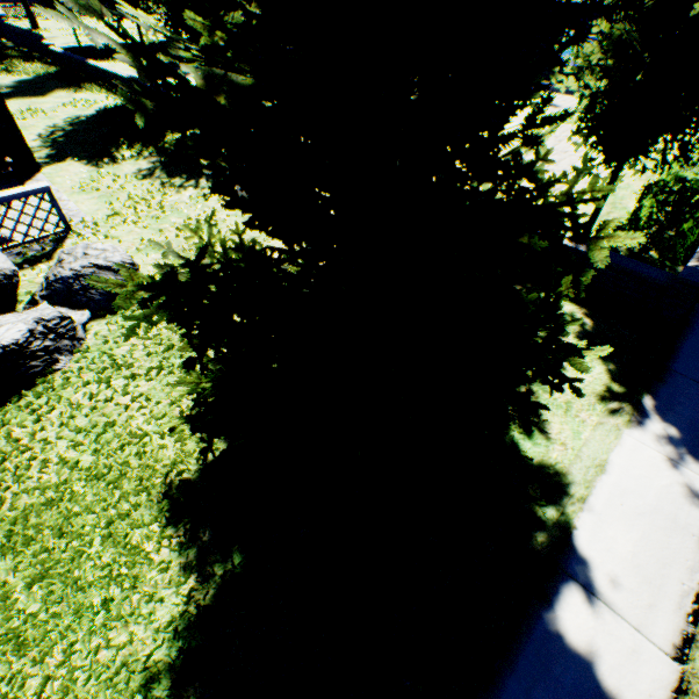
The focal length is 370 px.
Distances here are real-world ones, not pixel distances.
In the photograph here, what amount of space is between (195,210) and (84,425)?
21.1ft

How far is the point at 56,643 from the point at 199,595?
1230 mm

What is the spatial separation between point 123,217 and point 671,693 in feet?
39.0

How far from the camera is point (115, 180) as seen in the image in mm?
10599

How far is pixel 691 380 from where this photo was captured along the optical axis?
5.68m

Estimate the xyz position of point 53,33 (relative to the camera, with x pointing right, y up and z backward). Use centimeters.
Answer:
(-2600, 2775, -3296)

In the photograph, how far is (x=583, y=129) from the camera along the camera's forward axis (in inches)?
275

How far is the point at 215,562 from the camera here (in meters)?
3.80

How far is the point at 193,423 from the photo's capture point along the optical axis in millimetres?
4138

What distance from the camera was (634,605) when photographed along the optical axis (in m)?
3.57

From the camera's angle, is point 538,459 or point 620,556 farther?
point 538,459

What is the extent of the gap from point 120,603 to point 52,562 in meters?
0.87

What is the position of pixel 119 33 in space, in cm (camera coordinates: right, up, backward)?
(-149, 204, -243)

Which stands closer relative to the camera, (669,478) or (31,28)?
(669,478)

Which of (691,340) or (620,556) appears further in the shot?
(691,340)

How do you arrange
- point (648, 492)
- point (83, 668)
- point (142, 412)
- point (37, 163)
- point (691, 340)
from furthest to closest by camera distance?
point (37, 163), point (691, 340), point (142, 412), point (648, 492), point (83, 668)

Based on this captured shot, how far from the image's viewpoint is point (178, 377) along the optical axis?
550 centimetres

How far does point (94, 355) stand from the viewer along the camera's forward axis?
18.8 ft

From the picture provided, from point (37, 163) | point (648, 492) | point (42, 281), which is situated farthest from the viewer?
point (37, 163)

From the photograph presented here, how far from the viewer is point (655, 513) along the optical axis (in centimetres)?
421

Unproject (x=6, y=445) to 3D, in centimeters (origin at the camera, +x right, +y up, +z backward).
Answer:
(-438, -123, -469)

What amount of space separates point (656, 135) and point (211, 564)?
29.1 ft

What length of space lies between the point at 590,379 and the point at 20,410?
27.2 ft
